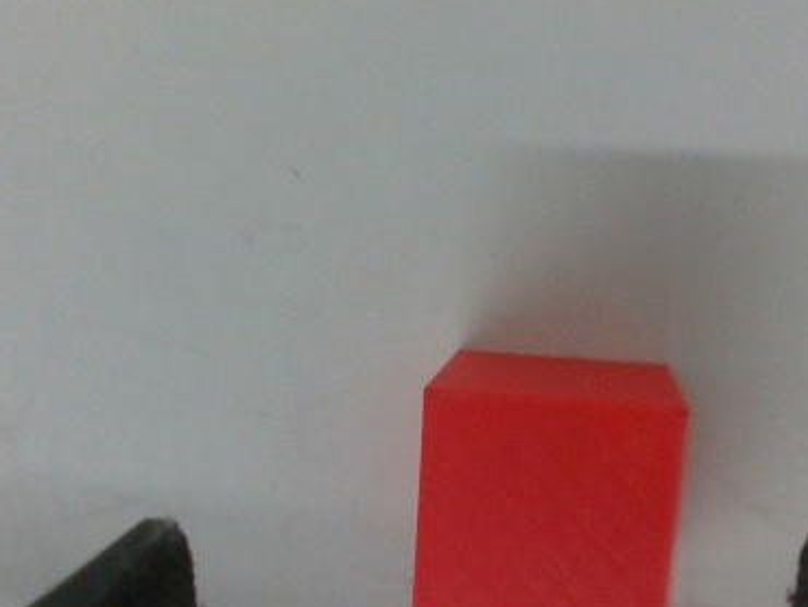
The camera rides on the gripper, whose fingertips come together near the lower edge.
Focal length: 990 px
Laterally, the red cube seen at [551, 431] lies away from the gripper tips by 1.4 cm right.
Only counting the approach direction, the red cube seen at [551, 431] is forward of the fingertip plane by 6.1 cm.
